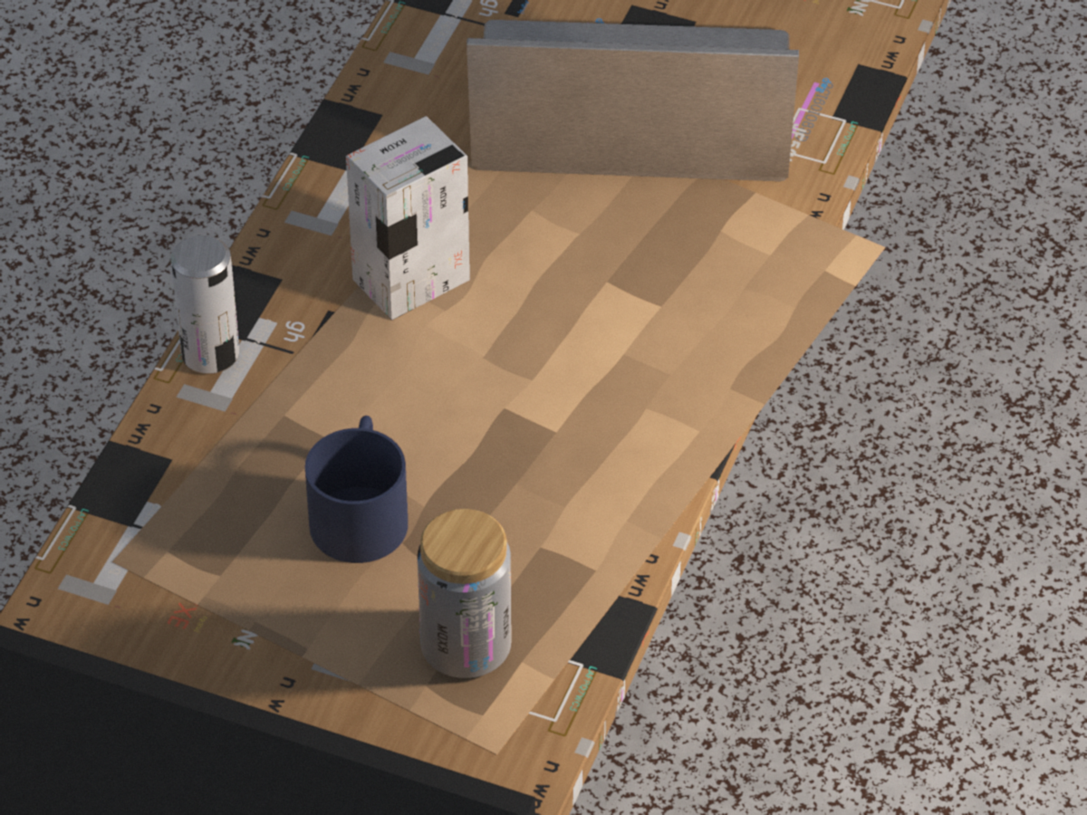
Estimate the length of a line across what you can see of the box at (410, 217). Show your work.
Real span ≈ 10.8 cm
Edges: (350, 221), (468, 214)
Span in pixels = √((468 − 350)² + (221 − 214)²) = 118 px
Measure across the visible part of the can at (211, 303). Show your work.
Real span ≈ 5.3 cm
Edges: (175, 307), (234, 301)
Span in pixels = √((234 − 175)² + (307 − 301)²) = 59 px
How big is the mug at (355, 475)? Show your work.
Real span ≈ 11.7 cm
Edges: (352, 428), (362, 562)
Span in pixels = √((362 − 352)² + (562 − 428)²) = 134 px
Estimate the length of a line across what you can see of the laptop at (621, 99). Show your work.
Real span ≈ 30.2 cm
Edges: (469, 94), (793, 106)
Span in pixels = √((793 − 469)² + (106 − 94)²) = 324 px
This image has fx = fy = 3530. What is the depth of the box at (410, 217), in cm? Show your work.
Depth = focal length × real span ÷ span in pixels = 3530 × 10.8 ÷ 118 = 323.1 cm
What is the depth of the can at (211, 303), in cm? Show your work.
Depth = focal length × real span ÷ span in pixels = 3530 × 5.3 ÷ 59 = 317.1 cm
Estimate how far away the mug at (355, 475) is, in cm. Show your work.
Depth = focal length × real span ÷ span in pixels = 3530 × 11.7 ÷ 134 = 308.2 cm
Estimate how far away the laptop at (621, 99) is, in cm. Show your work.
Depth = focal length × real span ÷ span in pixels = 3530 × 30.2 ÷ 324 = 329.0 cm
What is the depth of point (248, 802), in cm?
286.3
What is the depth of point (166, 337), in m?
4.287
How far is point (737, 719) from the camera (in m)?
3.904
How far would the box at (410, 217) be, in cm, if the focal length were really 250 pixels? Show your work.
Depth = focal length × real span ÷ span in pixels = 250 × 10.8 ÷ 118 = 22.9 cm
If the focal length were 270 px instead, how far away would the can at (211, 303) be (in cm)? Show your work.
Depth = focal length × real span ÷ span in pixels = 270 × 5.3 ÷ 59 = 24.3 cm
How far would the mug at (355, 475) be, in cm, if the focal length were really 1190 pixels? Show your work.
Depth = focal length × real span ÷ span in pixels = 1190 × 11.7 ÷ 134 = 103.9 cm
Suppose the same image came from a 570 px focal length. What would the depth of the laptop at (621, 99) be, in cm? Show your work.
Depth = focal length × real span ÷ span in pixels = 570 × 30.2 ÷ 324 = 53.1 cm
